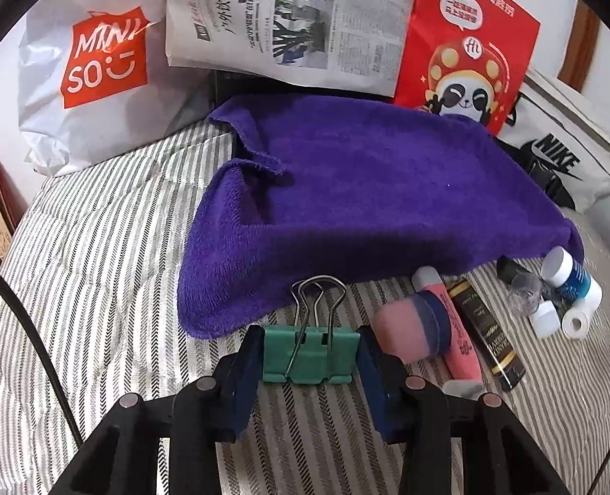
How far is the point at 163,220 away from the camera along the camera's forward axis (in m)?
0.168

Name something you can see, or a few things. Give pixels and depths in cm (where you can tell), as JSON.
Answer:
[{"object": "red panda bag", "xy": [470, 46]}, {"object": "green binder clip", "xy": [308, 355], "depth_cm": 10.4}, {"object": "pink-and-blue eraser", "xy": [414, 326], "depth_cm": 11.6}, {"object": "Miniso bag", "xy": [93, 68]}, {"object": "black-gold stick", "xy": [486, 332], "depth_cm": 12.4}, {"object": "newspaper", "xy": [288, 20]}]

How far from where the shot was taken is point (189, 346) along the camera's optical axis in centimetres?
11.6

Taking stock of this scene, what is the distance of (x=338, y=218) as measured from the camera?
6.94 inches

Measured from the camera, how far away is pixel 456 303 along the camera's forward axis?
139mm

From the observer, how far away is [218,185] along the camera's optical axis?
139 millimetres

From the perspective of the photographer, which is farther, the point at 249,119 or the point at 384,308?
the point at 249,119

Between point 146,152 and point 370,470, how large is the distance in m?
0.311

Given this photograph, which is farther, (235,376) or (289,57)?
(289,57)

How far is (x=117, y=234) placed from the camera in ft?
0.512

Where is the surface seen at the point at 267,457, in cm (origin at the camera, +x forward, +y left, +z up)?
(8.6, 1.7, -8.9)

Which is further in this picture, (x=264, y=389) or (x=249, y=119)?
(x=249, y=119)

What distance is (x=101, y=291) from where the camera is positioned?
0.420ft

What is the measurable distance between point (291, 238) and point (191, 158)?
0.165 meters

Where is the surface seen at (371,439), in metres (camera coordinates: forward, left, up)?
(0.095, -0.030, -0.086)

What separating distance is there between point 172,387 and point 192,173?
17.0 cm

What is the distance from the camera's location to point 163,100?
204mm

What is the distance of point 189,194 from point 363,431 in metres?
0.193
